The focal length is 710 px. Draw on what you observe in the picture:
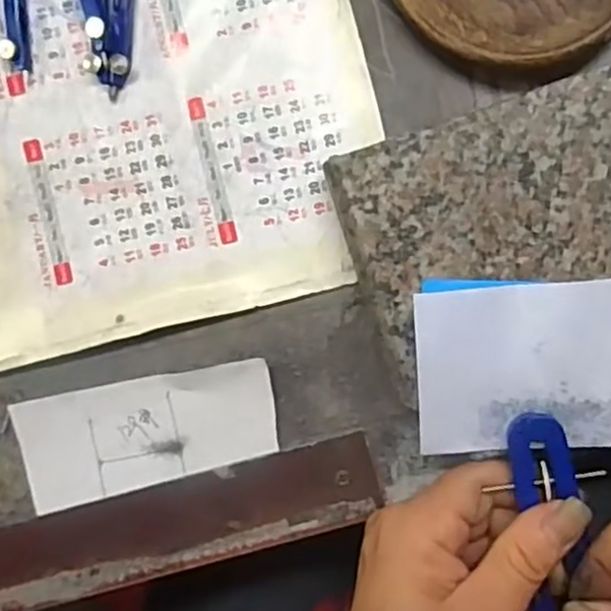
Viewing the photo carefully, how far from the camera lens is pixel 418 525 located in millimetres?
261

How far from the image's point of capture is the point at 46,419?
32.0 cm

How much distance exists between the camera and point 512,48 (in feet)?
0.890

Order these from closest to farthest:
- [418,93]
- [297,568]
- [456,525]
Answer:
[456,525]
[418,93]
[297,568]

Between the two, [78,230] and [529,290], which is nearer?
[529,290]

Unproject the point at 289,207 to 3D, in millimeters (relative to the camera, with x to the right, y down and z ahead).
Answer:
(-6, -42, 300)

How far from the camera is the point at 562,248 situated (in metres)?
0.263

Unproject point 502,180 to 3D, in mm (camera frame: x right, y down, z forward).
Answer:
(77, -49, 264)

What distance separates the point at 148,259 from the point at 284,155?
72 mm

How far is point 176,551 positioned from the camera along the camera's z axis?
314mm

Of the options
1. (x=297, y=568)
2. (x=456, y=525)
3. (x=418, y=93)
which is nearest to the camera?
(x=456, y=525)

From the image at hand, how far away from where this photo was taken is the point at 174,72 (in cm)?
30.2

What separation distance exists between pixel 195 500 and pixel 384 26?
0.215 meters

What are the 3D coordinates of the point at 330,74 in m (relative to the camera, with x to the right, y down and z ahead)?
(0.011, -0.097, 0.292)

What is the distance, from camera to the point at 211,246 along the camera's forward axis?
1.001ft

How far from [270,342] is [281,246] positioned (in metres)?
0.041

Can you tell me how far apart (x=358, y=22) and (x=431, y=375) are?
0.490 ft

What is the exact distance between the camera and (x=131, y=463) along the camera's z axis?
0.316 metres

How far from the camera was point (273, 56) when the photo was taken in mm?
297

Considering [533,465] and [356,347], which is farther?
[356,347]

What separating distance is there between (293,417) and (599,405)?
0.126 metres

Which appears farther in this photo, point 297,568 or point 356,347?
point 297,568

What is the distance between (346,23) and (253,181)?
7.7 cm
